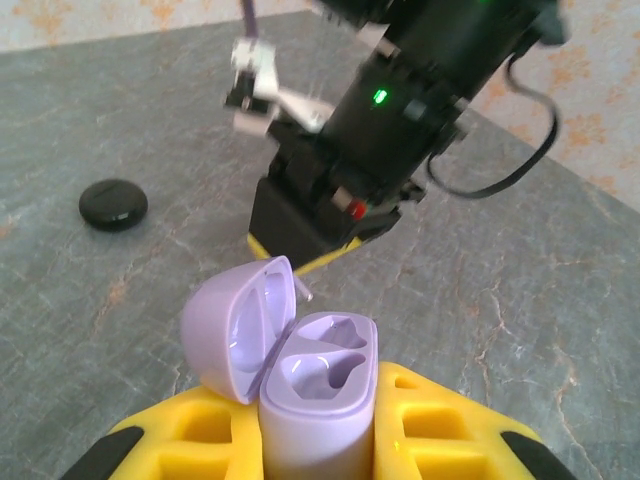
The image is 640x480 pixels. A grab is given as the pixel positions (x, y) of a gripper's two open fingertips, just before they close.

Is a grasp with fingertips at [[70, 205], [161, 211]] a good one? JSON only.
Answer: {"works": true}

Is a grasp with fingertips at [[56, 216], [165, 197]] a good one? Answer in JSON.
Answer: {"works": true}

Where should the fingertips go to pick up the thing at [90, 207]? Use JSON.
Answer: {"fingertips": [[65, 218], [161, 205]]}

